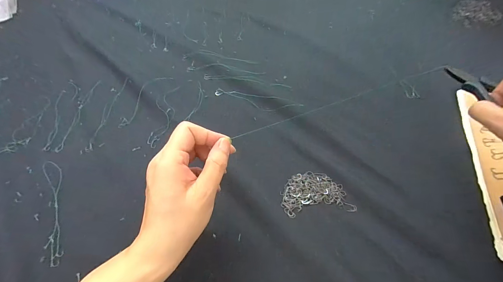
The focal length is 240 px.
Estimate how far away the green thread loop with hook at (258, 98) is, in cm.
40.5
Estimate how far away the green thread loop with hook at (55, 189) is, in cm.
31.9
